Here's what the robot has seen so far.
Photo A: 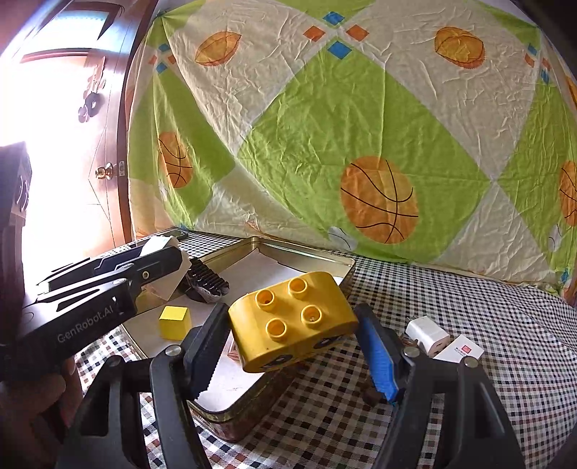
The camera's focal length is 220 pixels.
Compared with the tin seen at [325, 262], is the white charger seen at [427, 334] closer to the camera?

Yes.

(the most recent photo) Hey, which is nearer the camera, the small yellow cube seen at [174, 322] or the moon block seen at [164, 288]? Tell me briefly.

The moon block, it seems.

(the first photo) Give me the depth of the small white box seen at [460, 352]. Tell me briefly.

Close to 16.3 centimetres.

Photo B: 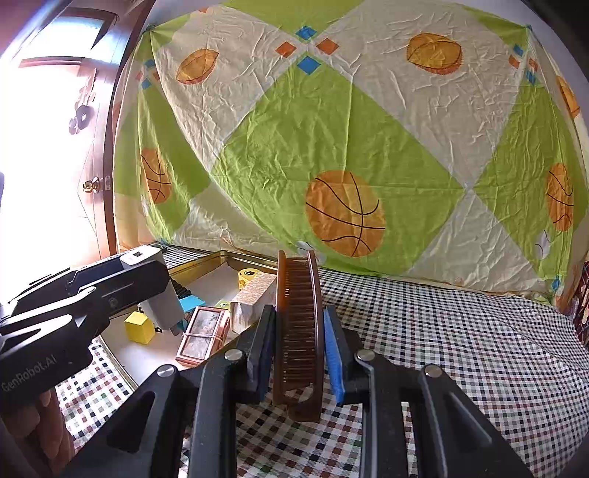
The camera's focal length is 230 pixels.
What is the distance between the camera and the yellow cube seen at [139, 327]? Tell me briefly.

Estimated at 20.1 centimetres.

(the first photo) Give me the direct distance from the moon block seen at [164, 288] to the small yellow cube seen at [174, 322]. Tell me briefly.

Somewhere around 7.3 centimetres.

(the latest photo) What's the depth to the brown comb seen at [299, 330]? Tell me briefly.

Around 10.9 centimetres.

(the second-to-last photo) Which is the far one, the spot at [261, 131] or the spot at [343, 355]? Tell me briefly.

Farther: the spot at [261, 131]

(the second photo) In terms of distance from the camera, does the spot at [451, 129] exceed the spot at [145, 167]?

No.

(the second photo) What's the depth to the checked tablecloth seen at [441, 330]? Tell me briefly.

About 27.3 centimetres.

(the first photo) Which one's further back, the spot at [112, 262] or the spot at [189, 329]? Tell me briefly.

My answer is the spot at [189, 329].

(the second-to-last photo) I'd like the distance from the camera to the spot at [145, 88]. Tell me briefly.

Maybe 44.6 centimetres.

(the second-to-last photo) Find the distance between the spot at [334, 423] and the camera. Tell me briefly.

13.4 centimetres, roughly.

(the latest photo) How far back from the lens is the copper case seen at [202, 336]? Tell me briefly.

Somewhere near 20.5 centimetres.

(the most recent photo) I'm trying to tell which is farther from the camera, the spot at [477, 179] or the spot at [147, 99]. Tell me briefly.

I think the spot at [147, 99].

